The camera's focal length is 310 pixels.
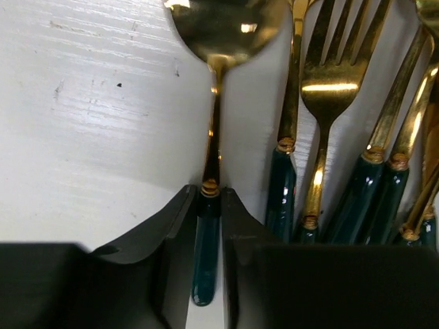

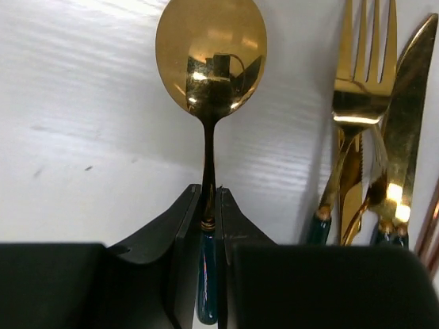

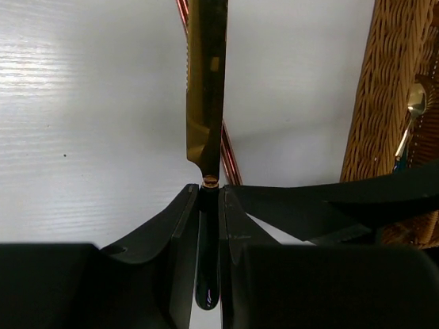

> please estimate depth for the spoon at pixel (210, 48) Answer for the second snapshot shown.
approx. 110 mm
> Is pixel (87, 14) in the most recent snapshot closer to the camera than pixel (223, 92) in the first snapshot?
no
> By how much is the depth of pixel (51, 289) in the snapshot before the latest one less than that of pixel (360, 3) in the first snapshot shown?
72 mm
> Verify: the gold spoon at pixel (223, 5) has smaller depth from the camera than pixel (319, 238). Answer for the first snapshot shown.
yes
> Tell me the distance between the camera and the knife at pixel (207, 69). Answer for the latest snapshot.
approx. 123 mm
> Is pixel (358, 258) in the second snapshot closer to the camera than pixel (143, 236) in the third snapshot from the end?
yes
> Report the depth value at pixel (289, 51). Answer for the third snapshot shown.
approx. 295 mm
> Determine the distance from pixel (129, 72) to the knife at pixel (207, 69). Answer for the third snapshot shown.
approx. 144 mm
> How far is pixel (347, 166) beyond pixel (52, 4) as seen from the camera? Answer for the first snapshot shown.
approx. 33 mm
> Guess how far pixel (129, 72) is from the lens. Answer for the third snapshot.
approx. 245 mm
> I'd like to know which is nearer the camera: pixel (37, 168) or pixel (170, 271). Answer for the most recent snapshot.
pixel (170, 271)
